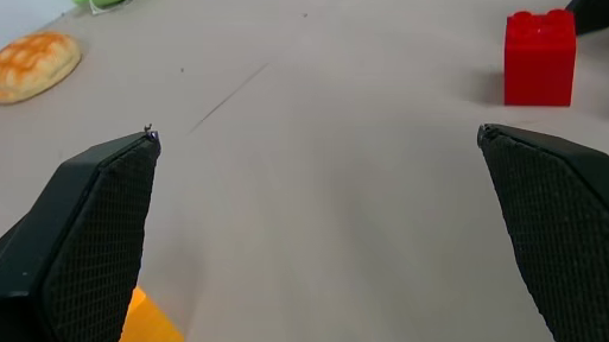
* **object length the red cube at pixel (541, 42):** 4.8 cm
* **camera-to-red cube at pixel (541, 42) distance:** 23.0 cm
